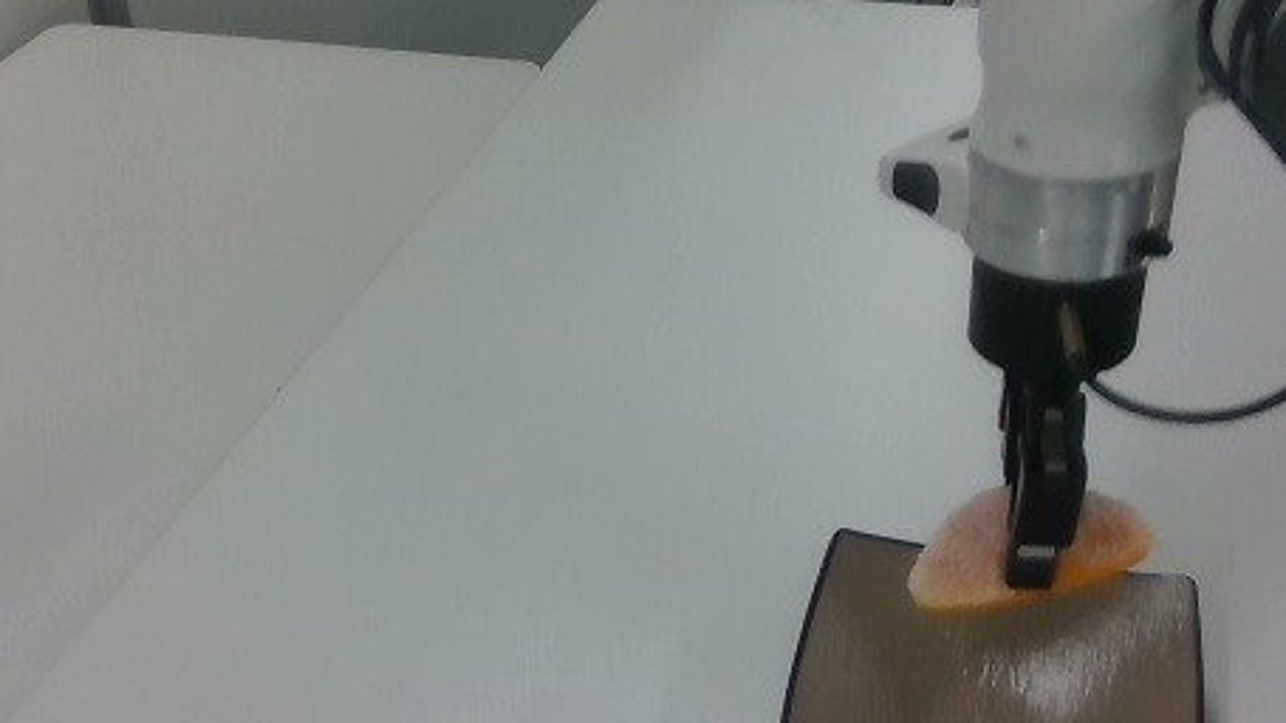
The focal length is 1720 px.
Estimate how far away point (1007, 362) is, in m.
0.778
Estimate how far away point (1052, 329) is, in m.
0.758
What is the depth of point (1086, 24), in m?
0.669
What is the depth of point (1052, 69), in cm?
68.4
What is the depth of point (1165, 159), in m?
0.717
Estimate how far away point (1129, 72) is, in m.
0.678
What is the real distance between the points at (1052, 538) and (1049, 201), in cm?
17.0
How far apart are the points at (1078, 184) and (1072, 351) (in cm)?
8.6
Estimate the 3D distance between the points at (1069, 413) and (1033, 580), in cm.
10.2
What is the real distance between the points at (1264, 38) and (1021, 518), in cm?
23.8
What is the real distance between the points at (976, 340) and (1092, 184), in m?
0.106
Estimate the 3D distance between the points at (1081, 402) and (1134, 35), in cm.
19.1
